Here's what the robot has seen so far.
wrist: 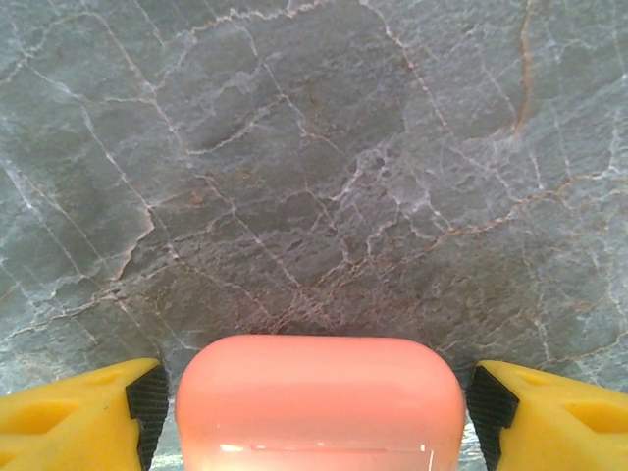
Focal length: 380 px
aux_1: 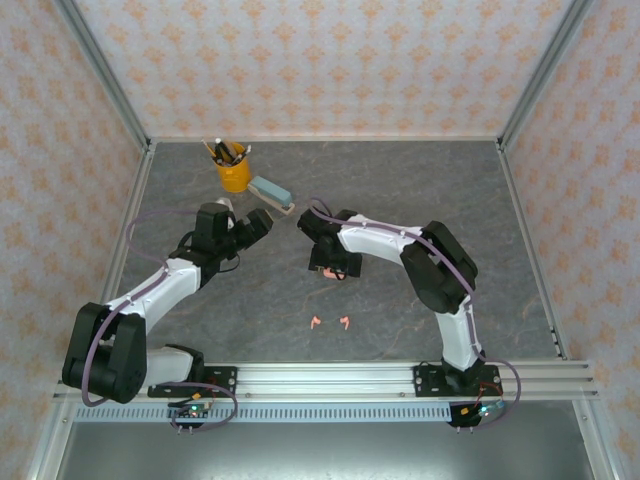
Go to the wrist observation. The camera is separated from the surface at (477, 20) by 0.068 m.
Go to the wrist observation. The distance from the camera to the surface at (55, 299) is 0.088 m.
